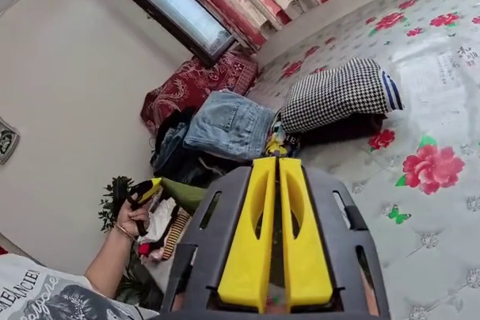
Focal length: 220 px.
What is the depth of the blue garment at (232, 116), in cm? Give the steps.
True size ≈ 30.0 cm
Edge pixels: (220, 156), (239, 95)
Apparent size = √((239 - 220)² + (156 - 95)²) = 64 px
Depth = focal length · true size / apparent size = 220 · 30.0 / 64 = 103.1 cm
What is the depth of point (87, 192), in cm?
159.9
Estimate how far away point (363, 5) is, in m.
1.34
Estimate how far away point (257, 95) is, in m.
1.80
